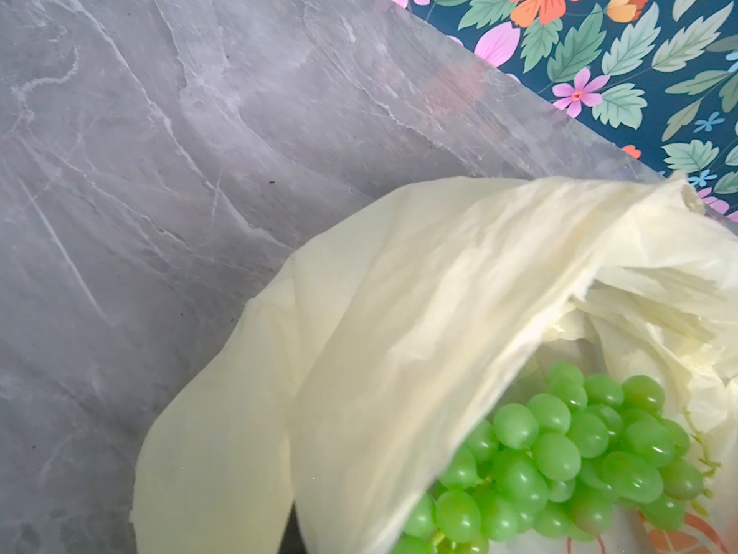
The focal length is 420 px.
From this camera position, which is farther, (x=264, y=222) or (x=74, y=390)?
(x=264, y=222)

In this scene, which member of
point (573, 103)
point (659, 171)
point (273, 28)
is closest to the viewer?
point (273, 28)

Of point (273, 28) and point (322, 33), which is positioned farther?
point (322, 33)

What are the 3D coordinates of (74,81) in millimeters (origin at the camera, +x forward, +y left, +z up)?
(184, 140, 87)

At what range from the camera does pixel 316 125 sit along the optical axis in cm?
26.0

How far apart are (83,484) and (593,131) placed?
2.006 ft

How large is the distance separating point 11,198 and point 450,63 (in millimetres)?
358

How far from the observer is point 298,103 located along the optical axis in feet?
0.851

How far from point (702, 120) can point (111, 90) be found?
64.0 cm

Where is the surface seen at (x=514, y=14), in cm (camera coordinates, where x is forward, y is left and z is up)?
(42.9, -14.3, 24.8)

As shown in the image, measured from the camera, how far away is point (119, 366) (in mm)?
150

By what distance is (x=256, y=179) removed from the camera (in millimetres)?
217

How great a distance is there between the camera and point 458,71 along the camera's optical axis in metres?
0.392

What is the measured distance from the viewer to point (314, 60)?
0.940ft

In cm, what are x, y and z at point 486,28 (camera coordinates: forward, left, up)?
(44.0, -11.9, 24.1)

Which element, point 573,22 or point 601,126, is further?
point 601,126

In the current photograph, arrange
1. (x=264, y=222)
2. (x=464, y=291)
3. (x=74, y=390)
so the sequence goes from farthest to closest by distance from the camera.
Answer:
1. (x=264, y=222)
2. (x=74, y=390)
3. (x=464, y=291)

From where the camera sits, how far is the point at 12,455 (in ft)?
0.407

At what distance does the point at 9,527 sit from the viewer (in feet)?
0.387

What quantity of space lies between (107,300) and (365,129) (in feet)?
0.629

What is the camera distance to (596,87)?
0.501m

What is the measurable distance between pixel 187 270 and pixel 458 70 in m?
0.322
